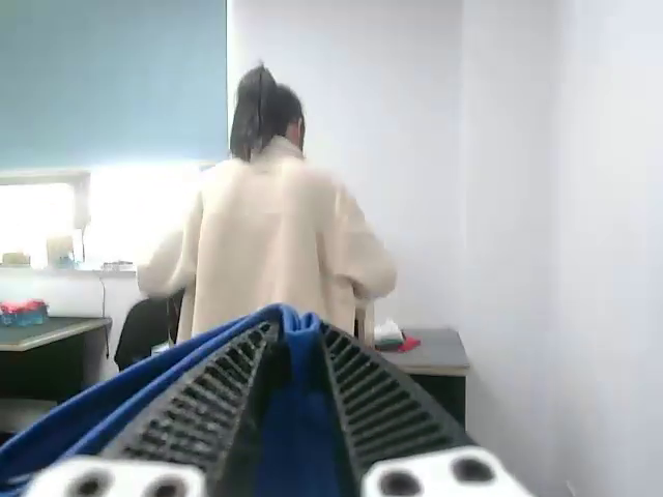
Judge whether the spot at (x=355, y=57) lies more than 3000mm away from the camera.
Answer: No
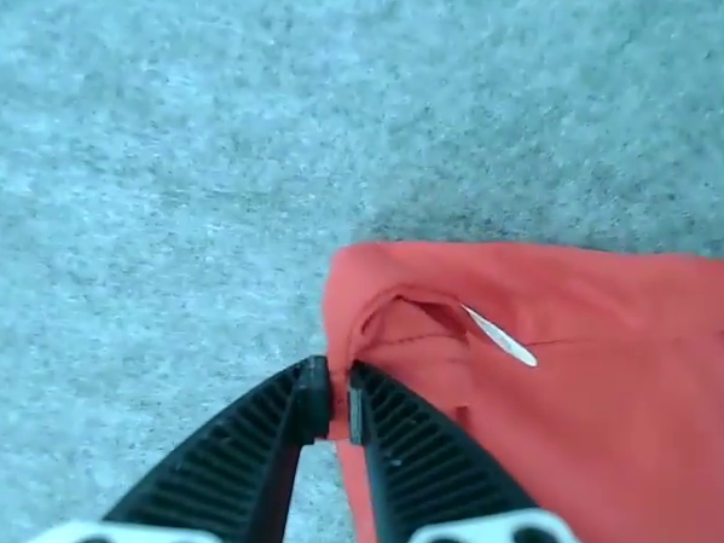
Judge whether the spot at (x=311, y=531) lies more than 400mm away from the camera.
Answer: No
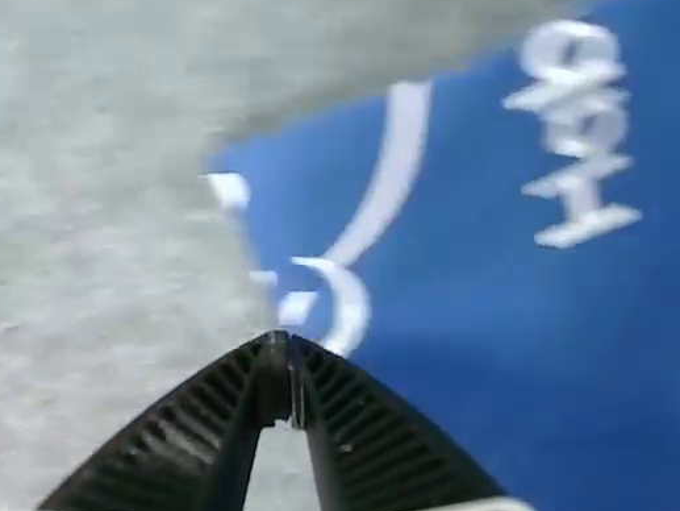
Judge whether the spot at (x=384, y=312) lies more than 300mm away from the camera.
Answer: No
